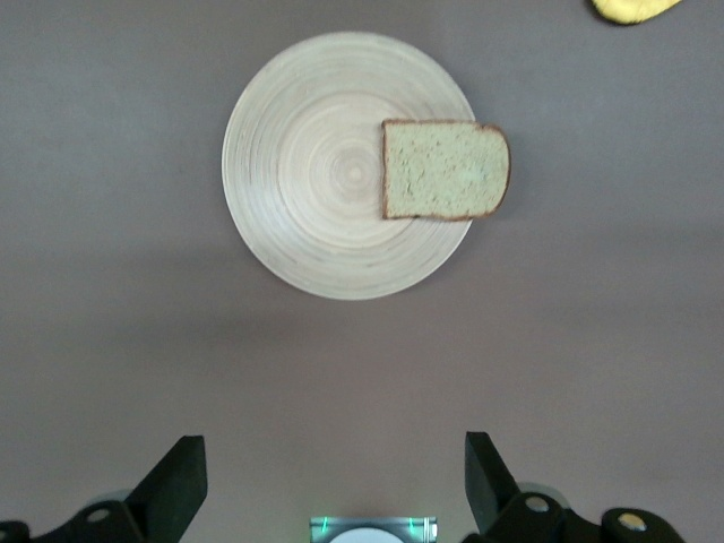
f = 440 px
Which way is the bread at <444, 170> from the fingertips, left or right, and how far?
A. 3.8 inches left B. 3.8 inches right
B
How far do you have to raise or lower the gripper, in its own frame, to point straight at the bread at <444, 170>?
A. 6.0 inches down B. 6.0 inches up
B
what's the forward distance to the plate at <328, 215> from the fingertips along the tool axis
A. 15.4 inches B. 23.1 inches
A
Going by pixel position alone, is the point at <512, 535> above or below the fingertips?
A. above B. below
B
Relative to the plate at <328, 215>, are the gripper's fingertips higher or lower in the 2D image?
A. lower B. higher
A
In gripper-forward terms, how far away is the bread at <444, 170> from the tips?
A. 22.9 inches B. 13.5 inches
B
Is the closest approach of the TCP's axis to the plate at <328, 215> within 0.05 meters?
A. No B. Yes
A
